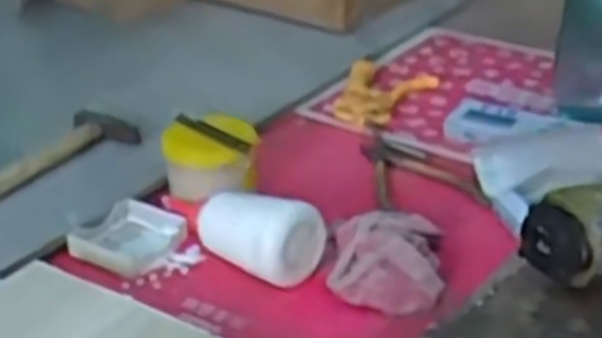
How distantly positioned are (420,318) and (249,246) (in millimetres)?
147

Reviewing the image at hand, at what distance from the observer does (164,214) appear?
2.948ft

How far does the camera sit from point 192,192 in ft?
3.031

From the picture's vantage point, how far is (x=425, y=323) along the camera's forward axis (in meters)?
0.750

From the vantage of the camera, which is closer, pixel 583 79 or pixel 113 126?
pixel 113 126

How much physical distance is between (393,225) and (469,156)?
8.16 inches

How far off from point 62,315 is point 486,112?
0.496 metres

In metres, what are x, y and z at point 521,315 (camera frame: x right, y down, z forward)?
(0.160, 0.106, 0.770)

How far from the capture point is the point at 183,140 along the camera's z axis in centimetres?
90.0

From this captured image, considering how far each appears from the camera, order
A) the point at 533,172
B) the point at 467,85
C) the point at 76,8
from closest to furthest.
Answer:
the point at 533,172 → the point at 467,85 → the point at 76,8

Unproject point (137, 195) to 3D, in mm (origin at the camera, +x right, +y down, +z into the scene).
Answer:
(-143, 23, 928)

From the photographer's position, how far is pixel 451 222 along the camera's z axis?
85.7 centimetres

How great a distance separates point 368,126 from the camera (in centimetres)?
106.6

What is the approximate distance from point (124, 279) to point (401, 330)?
0.231 metres

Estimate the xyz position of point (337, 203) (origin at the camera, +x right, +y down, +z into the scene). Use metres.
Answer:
(0.037, 0.036, 1.101)

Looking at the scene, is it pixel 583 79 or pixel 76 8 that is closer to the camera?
pixel 583 79

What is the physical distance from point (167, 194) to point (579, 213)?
34.9 cm

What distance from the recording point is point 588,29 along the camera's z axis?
3.679 feet

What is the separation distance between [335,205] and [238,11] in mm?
348

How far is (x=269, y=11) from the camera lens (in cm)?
132.0

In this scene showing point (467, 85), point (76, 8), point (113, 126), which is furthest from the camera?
point (76, 8)

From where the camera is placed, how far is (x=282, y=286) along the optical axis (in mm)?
816

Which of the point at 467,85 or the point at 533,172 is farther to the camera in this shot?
the point at 467,85
